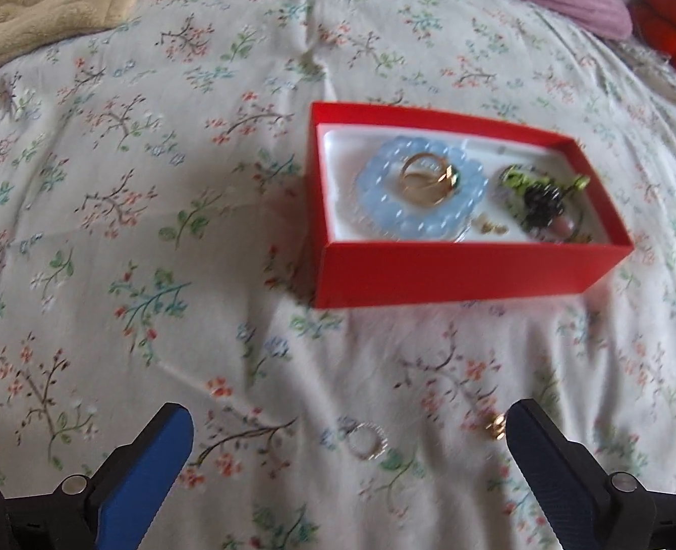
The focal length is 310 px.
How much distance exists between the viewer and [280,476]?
0.465ft

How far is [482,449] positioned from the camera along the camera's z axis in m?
0.158

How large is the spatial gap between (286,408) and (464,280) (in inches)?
4.09

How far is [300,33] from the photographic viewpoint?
0.287 m

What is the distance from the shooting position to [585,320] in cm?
19.8

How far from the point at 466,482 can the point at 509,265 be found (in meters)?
0.108

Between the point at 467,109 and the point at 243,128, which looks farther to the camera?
the point at 467,109

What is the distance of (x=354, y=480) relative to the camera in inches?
5.78

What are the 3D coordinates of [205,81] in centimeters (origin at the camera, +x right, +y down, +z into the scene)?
(-10.9, -15.8, 25.7)

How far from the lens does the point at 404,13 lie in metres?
0.303

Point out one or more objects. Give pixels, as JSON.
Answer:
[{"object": "little gold ring", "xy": [498, 427]}, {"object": "small silver ring", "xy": [366, 440]}]

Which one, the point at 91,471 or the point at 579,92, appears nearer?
the point at 91,471

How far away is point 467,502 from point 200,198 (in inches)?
8.55

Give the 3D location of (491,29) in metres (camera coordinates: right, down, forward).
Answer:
(0.169, -0.279, 0.323)

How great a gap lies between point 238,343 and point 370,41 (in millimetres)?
287

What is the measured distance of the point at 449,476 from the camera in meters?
0.152

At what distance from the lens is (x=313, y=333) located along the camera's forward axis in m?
0.178

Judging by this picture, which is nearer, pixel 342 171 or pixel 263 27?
pixel 342 171
